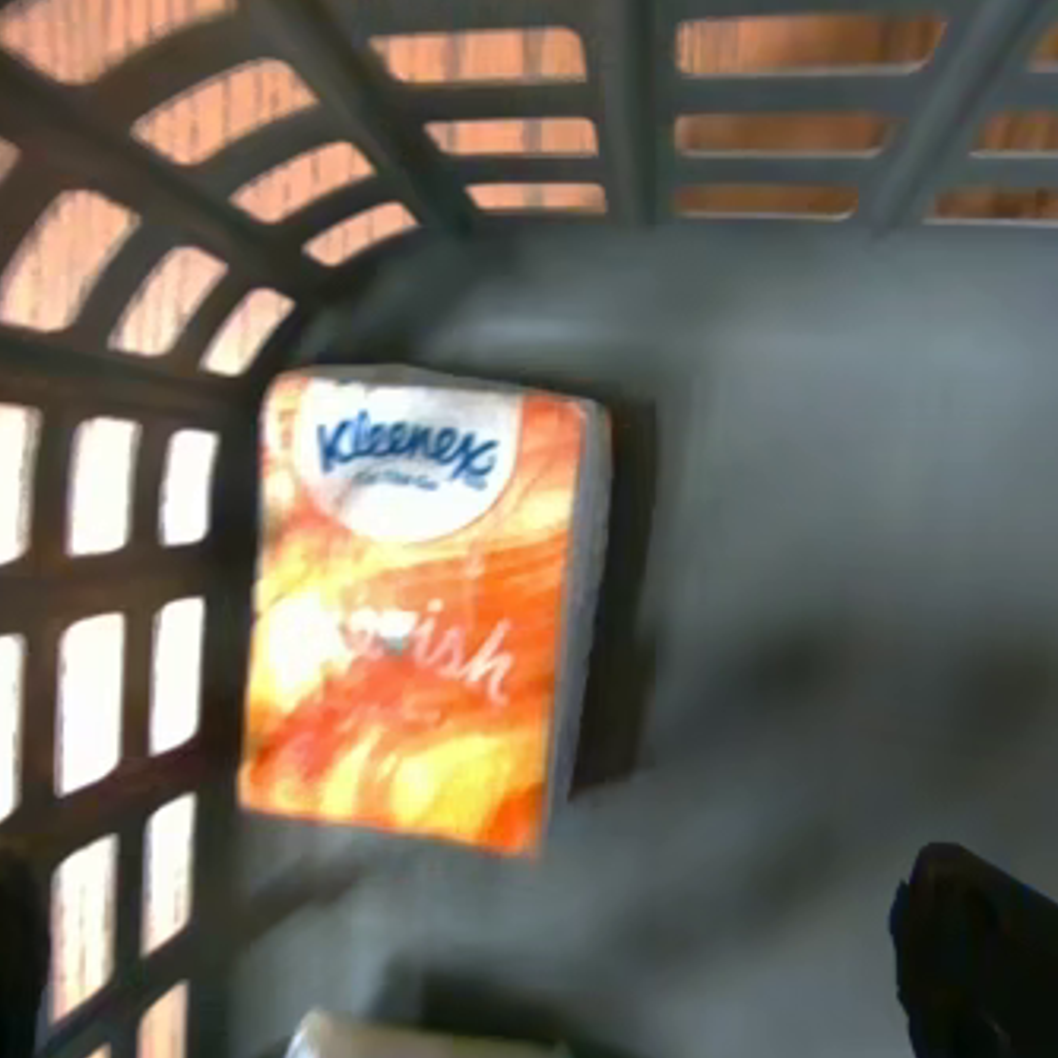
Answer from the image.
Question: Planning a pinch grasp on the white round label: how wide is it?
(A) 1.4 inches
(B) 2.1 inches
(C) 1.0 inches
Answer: C

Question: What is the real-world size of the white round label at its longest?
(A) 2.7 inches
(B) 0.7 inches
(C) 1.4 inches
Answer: C

